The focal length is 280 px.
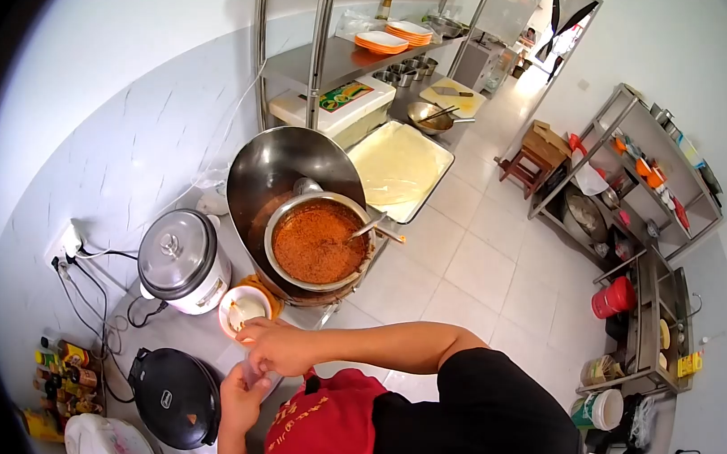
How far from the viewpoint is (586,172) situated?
5.568 feet

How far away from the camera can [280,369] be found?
13.98 inches

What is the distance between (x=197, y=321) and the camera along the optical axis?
732 mm

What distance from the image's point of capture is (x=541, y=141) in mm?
1983

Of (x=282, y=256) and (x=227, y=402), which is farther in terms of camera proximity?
(x=282, y=256)

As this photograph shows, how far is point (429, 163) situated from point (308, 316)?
0.75m

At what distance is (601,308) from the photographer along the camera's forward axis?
174.6 cm

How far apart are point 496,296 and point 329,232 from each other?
1.57 metres

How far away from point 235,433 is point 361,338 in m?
0.26

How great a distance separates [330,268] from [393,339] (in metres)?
0.34

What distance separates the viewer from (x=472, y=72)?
2.48 m

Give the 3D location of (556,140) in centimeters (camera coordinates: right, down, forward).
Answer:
(167.2, -80.3, 191.4)

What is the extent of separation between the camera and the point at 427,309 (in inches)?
63.46

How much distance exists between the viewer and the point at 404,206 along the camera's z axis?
0.95 meters

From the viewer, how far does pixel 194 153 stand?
744 millimetres

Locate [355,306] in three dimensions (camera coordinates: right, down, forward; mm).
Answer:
(-54, 460, 1563)

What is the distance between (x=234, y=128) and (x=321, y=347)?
0.81 meters

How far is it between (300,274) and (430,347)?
0.39 m

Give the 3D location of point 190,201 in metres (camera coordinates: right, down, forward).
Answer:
(-0.622, -0.099, 0.840)
